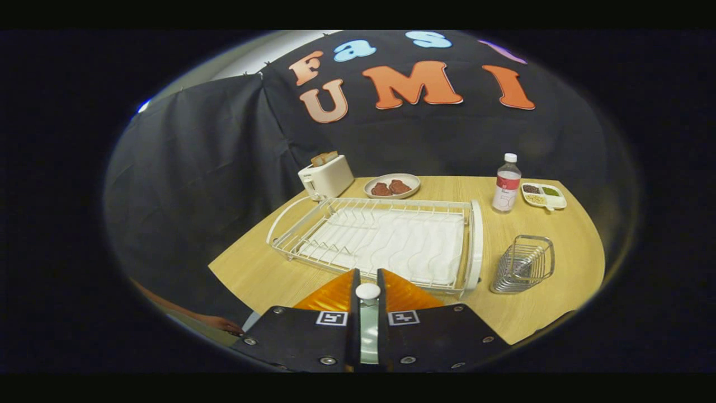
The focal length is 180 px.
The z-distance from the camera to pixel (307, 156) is 91.7 cm.
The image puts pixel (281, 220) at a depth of 64.7 cm.
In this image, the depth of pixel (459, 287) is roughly 25.2 cm.
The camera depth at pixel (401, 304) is 8.6 cm.
